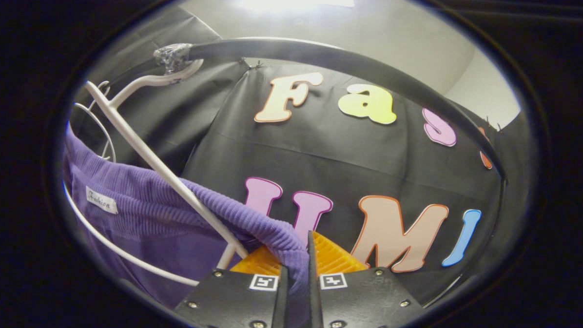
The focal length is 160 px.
Input: If you stretched a string from point (215, 130) straight to point (431, 149), how long would it be?
Options: 41.7 cm | 89.5 cm | 19.4 cm | 9.1 cm
Output: 89.5 cm
Input: is point (282, 97) nearer to camera compared to point (418, 231)
Options: No | Yes
Output: No
Input: Please determine how far apart point (418, 231) and point (213, 133) are.
Options: 141.2 cm | 89.1 cm
Output: 89.1 cm
Input: What's the camera's distance to point (195, 98)?
Options: 17.5 cm | 57.0 cm | 102.9 cm | 31.6 cm
Output: 57.0 cm
